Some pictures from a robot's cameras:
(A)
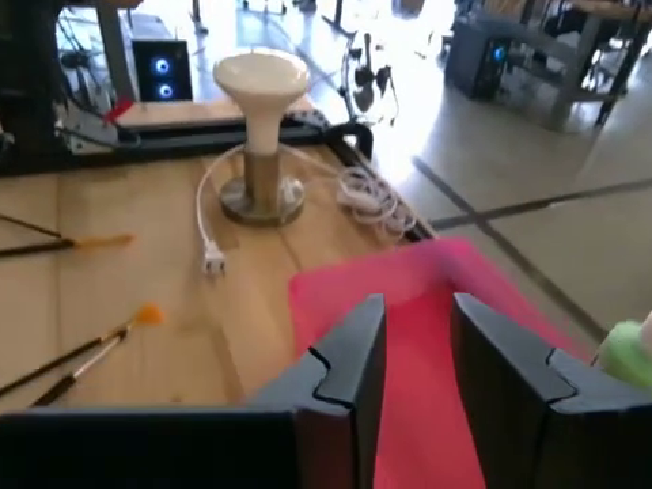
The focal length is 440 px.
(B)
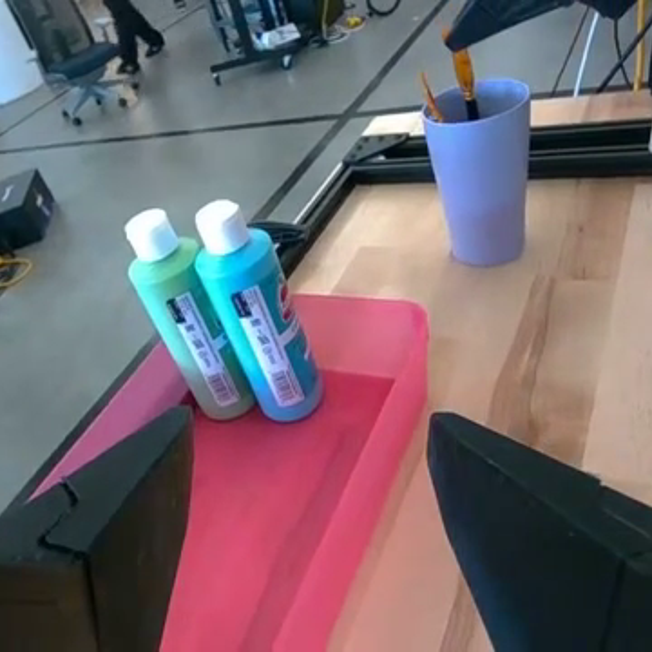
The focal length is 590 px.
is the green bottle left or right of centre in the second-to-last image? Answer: right
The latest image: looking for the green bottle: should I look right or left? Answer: left
